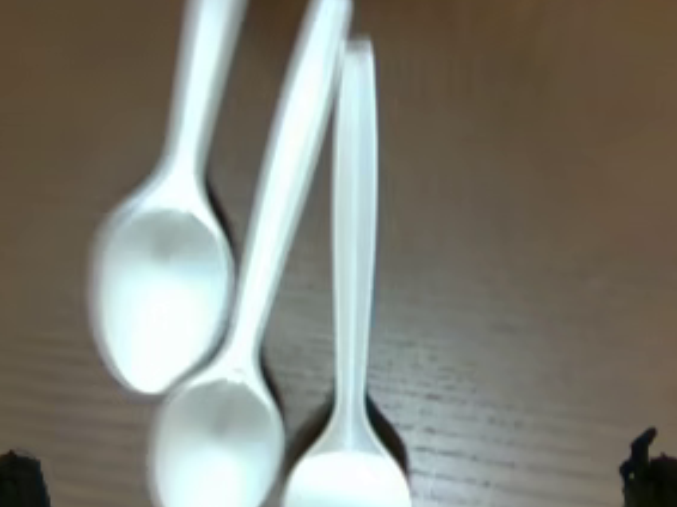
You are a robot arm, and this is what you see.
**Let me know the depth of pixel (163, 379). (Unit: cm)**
22.4

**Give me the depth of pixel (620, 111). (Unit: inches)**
7.9

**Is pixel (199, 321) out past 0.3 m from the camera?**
no

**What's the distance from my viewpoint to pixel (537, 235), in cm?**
21.2

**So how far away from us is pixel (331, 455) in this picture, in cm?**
22.5

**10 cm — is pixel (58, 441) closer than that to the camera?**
no

